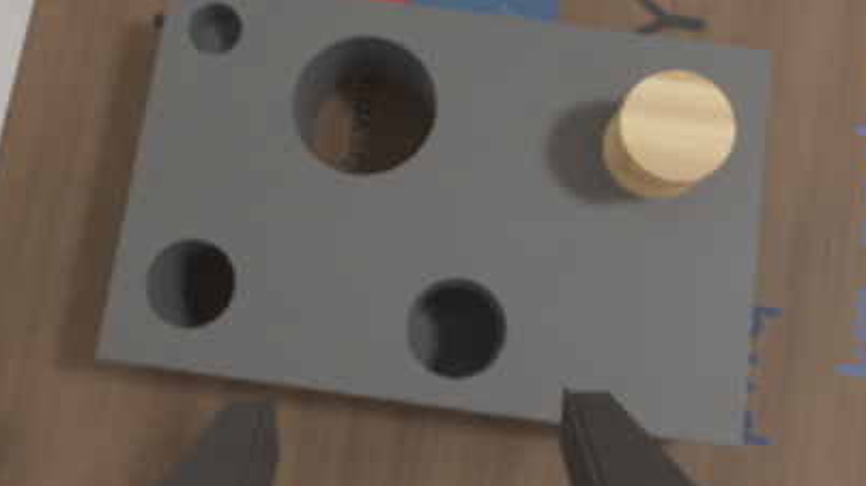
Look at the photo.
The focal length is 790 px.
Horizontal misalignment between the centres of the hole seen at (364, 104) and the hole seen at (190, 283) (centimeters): 5.2
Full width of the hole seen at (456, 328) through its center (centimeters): 2.1
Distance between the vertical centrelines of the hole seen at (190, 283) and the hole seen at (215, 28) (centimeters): 5.5
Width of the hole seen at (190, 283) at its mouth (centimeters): 1.9
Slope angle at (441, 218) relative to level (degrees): 0
